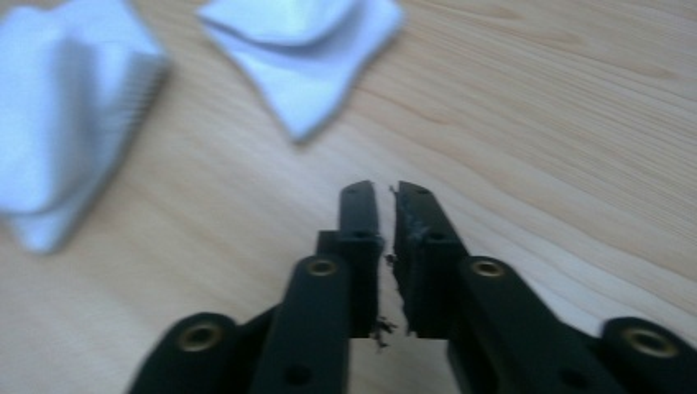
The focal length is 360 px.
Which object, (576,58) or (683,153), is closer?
(683,153)

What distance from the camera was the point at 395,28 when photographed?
185 mm

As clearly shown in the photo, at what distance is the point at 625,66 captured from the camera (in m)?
0.190

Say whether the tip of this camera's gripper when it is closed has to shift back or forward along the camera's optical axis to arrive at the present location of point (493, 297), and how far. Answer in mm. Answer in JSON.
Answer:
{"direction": "back", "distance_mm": 50}

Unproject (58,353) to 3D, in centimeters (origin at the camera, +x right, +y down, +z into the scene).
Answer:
(-9.9, 5.4, 12.1)

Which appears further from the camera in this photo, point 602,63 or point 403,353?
point 602,63

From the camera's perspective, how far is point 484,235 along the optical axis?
0.144m

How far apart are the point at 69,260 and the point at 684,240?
0.244m

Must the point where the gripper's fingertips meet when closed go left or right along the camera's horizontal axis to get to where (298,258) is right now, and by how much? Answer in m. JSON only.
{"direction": "left", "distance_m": 0.028}

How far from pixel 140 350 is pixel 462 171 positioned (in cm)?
14.3

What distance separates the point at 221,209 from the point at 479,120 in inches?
4.91

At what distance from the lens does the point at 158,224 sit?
14.4 centimetres

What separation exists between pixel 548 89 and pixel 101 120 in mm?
216

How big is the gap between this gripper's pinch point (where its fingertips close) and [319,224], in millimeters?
39

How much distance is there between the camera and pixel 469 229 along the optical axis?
0.146 m

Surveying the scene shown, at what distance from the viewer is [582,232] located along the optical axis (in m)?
0.146

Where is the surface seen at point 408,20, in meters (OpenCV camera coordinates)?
(0.035, -0.101, 0.203)

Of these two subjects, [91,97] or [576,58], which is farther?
[576,58]

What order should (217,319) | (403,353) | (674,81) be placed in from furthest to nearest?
(674,81), (403,353), (217,319)

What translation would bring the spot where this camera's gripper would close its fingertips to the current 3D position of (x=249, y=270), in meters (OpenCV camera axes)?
(-0.047, 0.022, 0.024)

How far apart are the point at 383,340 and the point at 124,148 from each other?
13.8 centimetres

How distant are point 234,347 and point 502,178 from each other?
5.35 inches

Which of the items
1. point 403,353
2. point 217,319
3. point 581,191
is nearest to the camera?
point 217,319

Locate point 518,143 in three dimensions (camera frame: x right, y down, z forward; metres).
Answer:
(0.079, -0.025, 0.165)

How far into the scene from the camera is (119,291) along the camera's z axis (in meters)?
0.131

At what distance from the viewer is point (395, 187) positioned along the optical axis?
153mm

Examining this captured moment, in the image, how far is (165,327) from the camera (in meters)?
0.125
